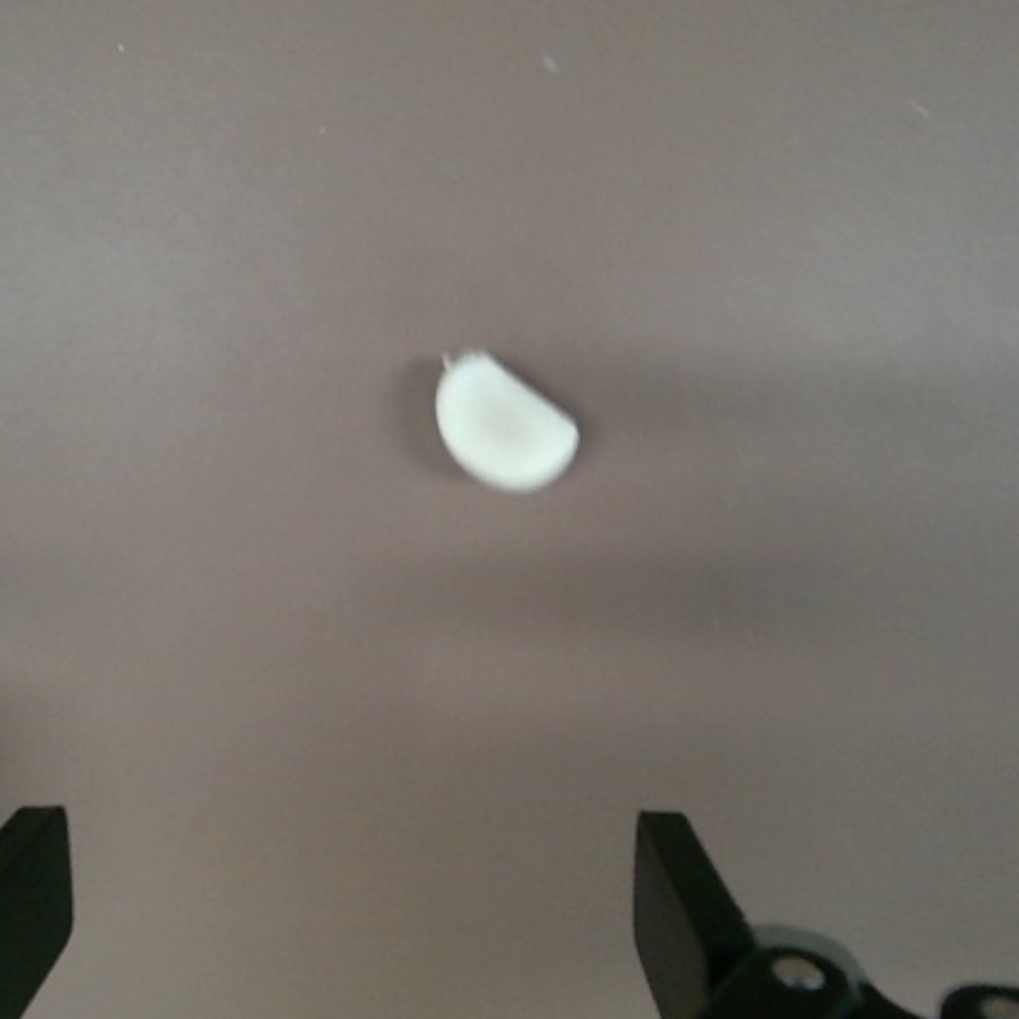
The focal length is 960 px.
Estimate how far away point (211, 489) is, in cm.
43.8
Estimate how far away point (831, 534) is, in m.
0.451
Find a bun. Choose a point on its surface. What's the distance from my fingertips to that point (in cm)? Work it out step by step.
Where the fingertips would meet: at (351, 867), depth ≈ 16.4 cm
Bun: at (504, 425), depth ≈ 40.6 cm
Ahead = object depth − fingertip depth = 40.6 − 16.4 = 24.2 cm
Right of the fingertips ≈ 4.9 cm
Down from the fingertips ≈ -9.5 cm
Distance = √(ahead² + right² + down²) = √(24.2² + 4.9² + (-9.5)²) = 26.5 cm
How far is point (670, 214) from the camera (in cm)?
42.5
